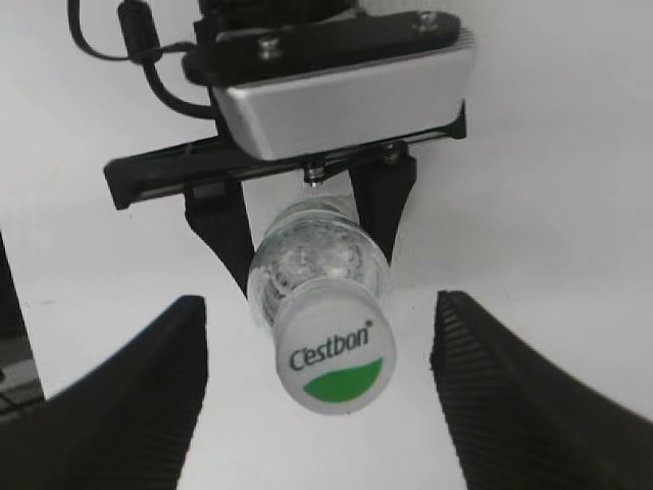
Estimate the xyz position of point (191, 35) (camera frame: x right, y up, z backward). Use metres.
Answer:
(-0.077, 0.107, -0.281)

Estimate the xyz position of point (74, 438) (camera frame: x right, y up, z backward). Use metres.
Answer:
(-0.033, -0.028, -0.066)

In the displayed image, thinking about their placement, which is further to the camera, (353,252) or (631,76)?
(631,76)

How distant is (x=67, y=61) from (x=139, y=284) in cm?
13.3

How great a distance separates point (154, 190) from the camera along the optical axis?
0.694 ft

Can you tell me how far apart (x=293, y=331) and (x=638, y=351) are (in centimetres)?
27.0

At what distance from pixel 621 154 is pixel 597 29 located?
72 millimetres

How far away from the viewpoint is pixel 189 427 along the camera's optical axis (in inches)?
4.15

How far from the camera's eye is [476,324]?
9.9 centimetres

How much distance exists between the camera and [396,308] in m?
0.30

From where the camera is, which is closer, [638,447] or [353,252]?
[638,447]

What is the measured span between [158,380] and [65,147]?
0.25m

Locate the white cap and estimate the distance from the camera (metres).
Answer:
(334, 357), 0.121 metres

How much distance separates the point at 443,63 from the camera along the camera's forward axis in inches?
5.17

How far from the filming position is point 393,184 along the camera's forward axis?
0.709ft

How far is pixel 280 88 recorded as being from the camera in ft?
0.41

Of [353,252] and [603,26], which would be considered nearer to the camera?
[353,252]

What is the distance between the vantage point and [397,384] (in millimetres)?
306
